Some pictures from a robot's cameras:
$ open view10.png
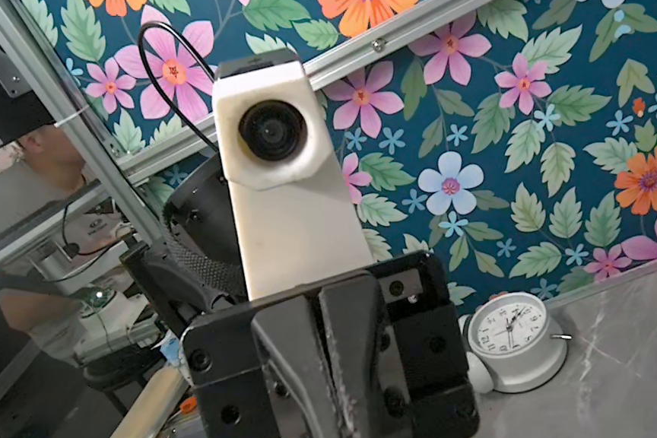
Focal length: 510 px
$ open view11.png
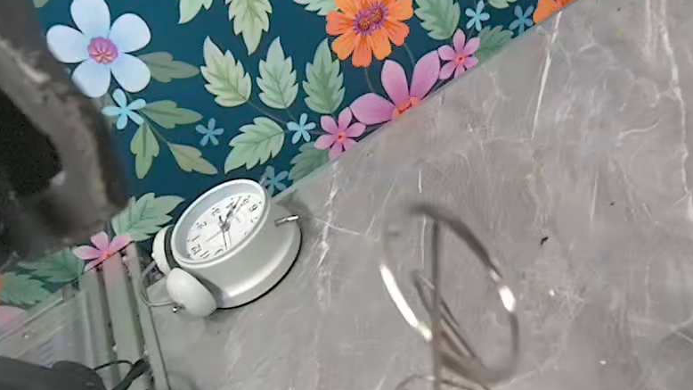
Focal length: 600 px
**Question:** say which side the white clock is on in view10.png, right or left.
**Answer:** right

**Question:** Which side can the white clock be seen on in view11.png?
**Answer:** left

